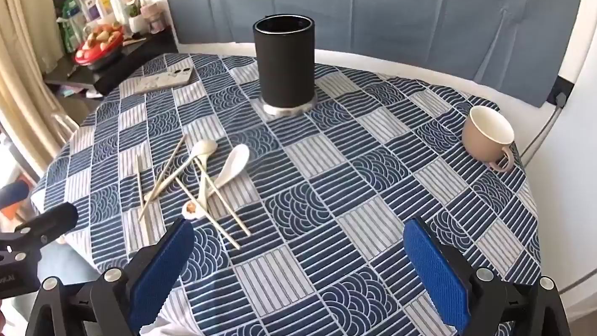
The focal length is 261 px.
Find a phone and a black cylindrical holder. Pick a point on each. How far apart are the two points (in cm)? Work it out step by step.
Phone: pixel (166, 80), depth ≈ 58.9 cm
Black cylindrical holder: pixel (284, 61), depth ≈ 40.9 cm
Gap in the image plane ≈ 31.3 cm
Depth gap = 58.9 − 40.9 = 18.0 cm
Distance = √(gap in the image plane² + depth gap²) = √(31.3² + 18.0²) = 36.1 cm
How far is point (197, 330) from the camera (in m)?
0.232
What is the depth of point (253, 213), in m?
0.344
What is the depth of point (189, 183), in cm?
38.0
